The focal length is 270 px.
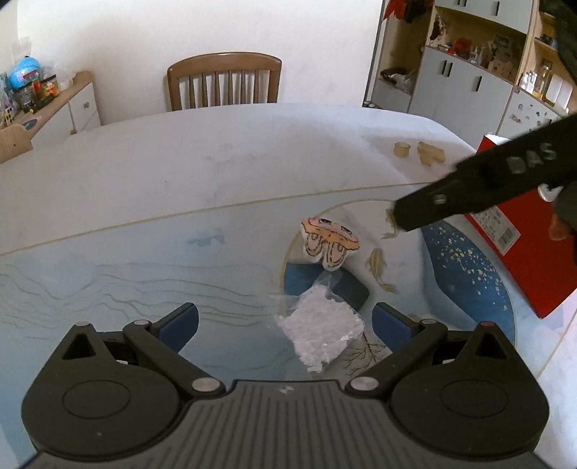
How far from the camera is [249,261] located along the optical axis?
0.744 ft

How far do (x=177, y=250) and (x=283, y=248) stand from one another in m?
0.095

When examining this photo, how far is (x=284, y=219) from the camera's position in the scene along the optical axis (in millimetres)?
267

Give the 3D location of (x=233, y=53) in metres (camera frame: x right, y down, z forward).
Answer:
(-0.203, -0.730, 0.857)

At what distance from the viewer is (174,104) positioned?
0.892 meters

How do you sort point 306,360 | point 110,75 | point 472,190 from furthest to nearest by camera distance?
point 110,75 > point 306,360 > point 472,190

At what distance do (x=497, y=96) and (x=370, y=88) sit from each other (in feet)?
5.316

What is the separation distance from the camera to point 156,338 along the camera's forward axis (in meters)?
0.084

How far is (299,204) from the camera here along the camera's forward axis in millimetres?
284

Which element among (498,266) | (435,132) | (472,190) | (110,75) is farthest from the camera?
(110,75)

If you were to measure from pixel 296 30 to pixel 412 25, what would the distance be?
2279mm

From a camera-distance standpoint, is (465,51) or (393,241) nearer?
(393,241)

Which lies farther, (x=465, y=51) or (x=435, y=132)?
(x=465, y=51)

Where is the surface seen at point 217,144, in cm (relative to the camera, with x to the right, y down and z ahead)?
(-9.7, -13.9, 36.2)

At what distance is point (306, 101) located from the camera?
3.931ft

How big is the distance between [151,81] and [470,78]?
226.5cm

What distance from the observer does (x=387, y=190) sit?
1.056ft

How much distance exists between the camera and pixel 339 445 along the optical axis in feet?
0.126

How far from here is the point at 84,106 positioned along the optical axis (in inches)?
27.00

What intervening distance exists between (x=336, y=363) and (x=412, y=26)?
3.357 meters

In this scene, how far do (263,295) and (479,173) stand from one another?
0.552 feet

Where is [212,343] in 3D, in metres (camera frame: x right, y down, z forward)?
(-0.051, 0.071, 0.174)

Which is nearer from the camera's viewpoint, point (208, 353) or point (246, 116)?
point (208, 353)
